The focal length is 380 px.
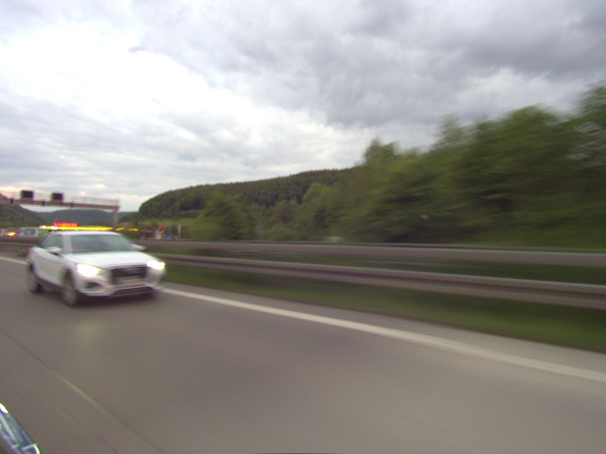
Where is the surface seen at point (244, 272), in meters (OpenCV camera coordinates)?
(-1.66, 1.25, 10.74)

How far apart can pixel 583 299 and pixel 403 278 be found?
8.44 feet

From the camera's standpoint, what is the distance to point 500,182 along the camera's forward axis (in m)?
35.3

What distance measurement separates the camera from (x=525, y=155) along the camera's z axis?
32.4m

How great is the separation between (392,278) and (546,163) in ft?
106

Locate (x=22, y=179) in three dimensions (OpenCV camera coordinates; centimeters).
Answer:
(-3916, -642, 5233)

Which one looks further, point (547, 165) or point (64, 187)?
point (64, 187)

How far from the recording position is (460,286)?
6152 millimetres

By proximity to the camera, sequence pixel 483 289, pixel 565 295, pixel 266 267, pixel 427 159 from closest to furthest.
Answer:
pixel 565 295 → pixel 483 289 → pixel 266 267 → pixel 427 159

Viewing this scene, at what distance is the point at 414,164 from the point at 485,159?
6970 mm

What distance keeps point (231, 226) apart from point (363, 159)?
1120 inches

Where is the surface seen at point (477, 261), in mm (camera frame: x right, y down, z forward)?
(3736, 719, 8142)

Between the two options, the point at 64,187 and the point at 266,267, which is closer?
the point at 266,267

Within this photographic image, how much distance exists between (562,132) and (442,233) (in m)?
13.3

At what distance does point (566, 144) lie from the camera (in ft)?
110

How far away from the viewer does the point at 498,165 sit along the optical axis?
36896 millimetres

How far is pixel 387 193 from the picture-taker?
131ft

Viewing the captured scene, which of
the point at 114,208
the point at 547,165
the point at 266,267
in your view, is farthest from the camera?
the point at 114,208

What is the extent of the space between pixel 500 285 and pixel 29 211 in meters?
63.0

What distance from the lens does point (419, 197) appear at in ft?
130

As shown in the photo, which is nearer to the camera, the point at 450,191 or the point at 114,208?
the point at 450,191

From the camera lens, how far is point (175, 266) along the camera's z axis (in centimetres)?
1296

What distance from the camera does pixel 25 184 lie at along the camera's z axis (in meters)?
52.6
